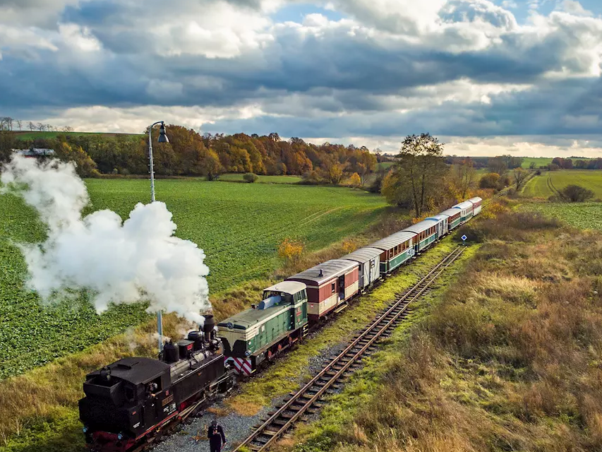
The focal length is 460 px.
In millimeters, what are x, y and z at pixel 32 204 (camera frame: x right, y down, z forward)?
(-7818, -588, 14274)

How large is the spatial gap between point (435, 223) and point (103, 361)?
31146 millimetres

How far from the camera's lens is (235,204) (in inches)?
2621

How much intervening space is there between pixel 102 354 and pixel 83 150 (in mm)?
68742

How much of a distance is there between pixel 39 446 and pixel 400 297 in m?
19.4

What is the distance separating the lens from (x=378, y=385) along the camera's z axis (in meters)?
15.9

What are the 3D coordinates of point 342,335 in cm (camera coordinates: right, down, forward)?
(202, 524, 2135)

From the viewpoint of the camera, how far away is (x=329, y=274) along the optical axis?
72.3ft

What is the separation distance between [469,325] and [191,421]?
1237cm

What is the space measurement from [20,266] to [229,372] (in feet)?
79.2

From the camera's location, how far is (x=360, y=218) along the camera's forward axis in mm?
61313

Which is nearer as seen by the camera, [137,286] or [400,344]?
[137,286]

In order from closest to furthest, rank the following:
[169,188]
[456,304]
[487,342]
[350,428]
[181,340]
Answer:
[350,428], [181,340], [487,342], [456,304], [169,188]

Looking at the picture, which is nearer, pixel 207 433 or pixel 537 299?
pixel 207 433

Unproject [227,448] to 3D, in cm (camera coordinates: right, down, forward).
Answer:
(-207, 639, 1297)

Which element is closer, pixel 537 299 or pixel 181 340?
pixel 181 340

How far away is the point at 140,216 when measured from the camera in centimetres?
1480

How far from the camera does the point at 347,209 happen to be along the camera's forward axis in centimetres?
6912

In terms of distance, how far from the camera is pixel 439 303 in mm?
25116

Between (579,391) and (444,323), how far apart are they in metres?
7.08

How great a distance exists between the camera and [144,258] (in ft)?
47.8

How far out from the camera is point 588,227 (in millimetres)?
45822

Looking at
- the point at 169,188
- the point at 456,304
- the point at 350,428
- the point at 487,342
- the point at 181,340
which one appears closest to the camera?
the point at 350,428
